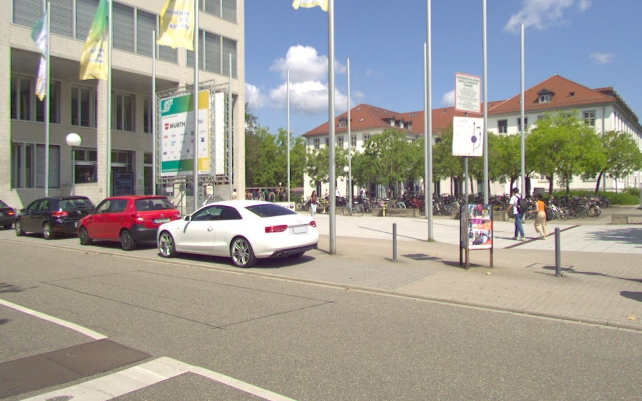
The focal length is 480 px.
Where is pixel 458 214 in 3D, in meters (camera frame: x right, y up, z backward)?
(7.89, -0.76, -27.52)

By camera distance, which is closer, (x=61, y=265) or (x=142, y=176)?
(x=61, y=265)

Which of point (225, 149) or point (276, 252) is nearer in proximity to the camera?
point (276, 252)

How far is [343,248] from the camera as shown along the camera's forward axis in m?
13.0

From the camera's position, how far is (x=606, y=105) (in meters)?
54.3

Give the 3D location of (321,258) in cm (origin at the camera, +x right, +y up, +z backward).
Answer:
(2, -129, -1101)

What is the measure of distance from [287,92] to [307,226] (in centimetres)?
2533

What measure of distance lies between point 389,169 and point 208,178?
79.2 ft

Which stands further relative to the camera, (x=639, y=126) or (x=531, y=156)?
(x=639, y=126)

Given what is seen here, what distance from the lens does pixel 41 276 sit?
9088mm

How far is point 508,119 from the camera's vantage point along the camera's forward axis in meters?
61.2

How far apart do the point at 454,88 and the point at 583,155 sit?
857 inches

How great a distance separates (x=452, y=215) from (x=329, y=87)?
18.0m

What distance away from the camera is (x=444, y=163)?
3052 cm

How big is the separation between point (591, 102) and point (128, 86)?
49.4 metres

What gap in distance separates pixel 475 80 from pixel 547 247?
21.6 feet

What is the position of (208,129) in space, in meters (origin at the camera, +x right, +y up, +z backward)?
(-4.07, 2.50, -17.36)

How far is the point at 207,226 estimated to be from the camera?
10.9 m

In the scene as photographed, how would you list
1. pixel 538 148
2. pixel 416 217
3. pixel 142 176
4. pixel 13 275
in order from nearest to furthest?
1. pixel 13 275
2. pixel 538 148
3. pixel 416 217
4. pixel 142 176

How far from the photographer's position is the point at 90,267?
34.6 ft

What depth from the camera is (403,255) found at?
1178 cm

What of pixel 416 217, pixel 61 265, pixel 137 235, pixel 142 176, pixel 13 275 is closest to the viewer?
pixel 13 275

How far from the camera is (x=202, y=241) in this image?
35.9 ft
